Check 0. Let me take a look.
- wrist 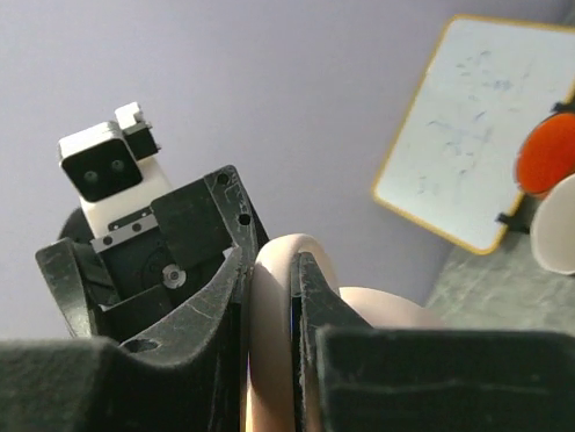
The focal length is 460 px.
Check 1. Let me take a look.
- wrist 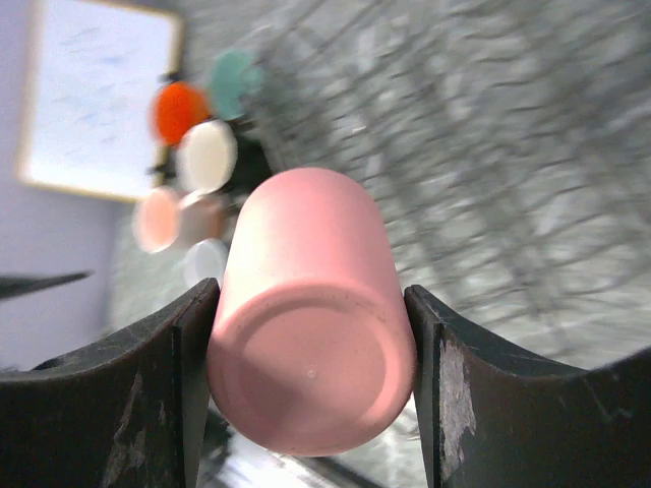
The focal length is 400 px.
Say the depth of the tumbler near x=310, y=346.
4.4 in.
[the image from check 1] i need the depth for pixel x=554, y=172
15.0 in.
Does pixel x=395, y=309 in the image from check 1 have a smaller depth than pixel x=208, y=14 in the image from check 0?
Yes.
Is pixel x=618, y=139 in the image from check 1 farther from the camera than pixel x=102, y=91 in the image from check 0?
No.
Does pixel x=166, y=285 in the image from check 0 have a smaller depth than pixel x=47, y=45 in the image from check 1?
Yes.
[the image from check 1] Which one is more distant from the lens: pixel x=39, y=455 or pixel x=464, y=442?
Pixel x=464, y=442.
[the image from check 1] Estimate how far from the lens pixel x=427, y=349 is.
4.4 in.
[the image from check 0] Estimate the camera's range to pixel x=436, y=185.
25.1 in.
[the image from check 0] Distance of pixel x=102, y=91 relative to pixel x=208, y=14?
7.5 in.
